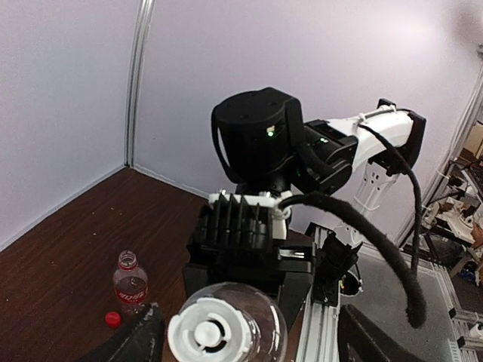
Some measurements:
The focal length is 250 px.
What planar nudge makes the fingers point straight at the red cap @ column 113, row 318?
Left by 25.2cm and down by 28.9cm
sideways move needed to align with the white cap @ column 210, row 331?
Left by 1.5cm
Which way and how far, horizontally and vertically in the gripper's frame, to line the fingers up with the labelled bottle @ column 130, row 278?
Left by 19.1cm and down by 19.1cm
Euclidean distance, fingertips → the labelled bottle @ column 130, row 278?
Roughly 33.7cm
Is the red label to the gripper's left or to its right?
Left
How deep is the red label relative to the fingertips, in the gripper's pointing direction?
Roughly 19.6cm
